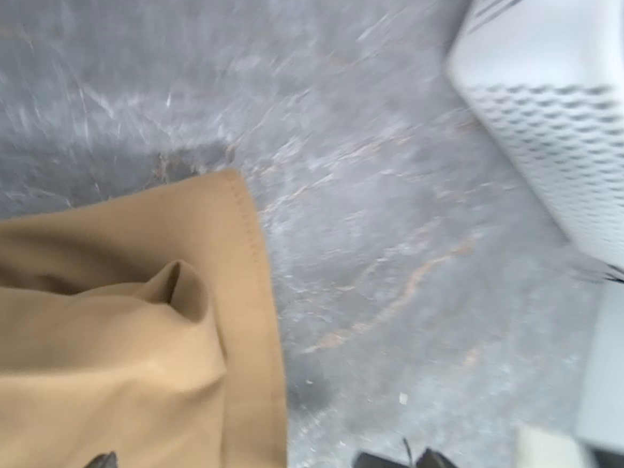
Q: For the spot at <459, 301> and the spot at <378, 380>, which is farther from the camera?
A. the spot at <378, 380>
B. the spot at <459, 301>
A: B
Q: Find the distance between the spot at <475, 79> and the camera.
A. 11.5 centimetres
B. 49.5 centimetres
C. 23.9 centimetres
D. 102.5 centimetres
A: C
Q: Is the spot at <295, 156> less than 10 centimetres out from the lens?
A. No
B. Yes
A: A
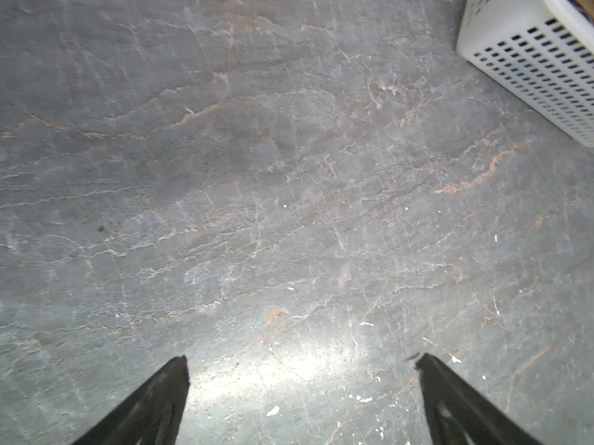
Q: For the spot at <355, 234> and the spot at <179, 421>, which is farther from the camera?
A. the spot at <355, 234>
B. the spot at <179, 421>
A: A
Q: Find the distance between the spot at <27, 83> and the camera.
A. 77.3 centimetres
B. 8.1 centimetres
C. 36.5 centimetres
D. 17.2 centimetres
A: D
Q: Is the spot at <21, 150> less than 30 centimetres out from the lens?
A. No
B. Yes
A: B
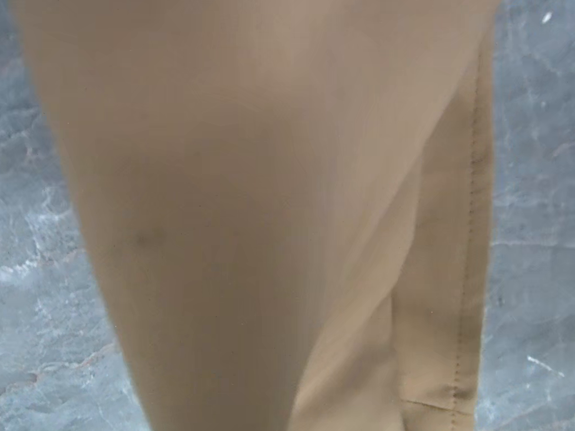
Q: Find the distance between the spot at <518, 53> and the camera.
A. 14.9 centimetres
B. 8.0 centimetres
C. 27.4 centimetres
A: A
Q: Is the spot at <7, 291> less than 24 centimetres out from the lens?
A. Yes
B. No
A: A
